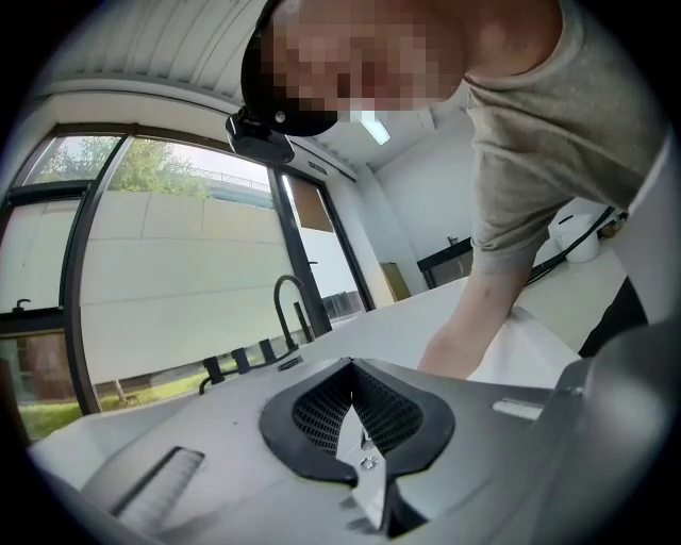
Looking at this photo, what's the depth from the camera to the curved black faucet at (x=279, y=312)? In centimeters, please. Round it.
Around 62 cm.

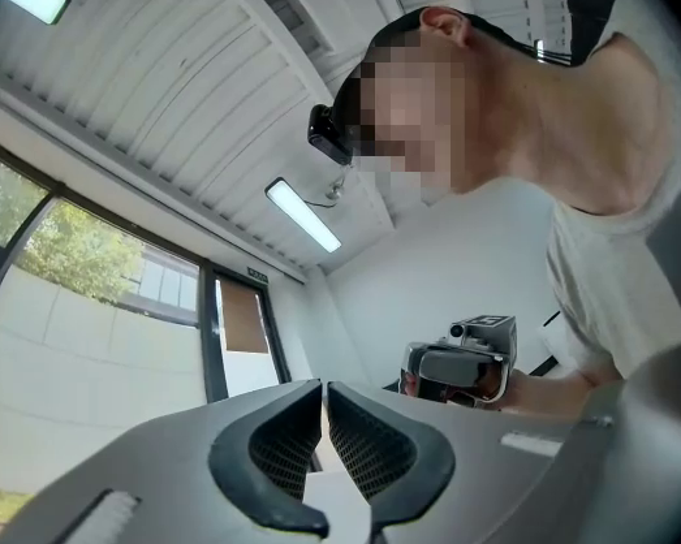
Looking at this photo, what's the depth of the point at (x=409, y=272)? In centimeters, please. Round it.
Around 255 cm.

